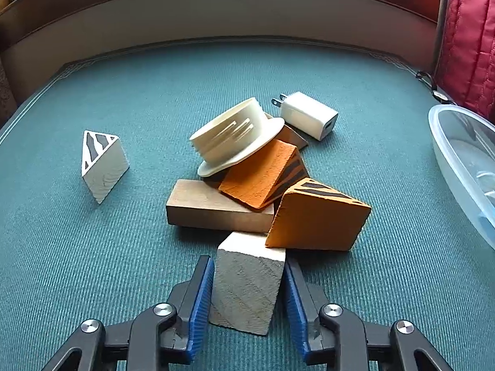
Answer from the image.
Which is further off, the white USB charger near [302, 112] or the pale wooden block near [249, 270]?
The white USB charger.

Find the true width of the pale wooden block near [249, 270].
Roughly 3 cm.

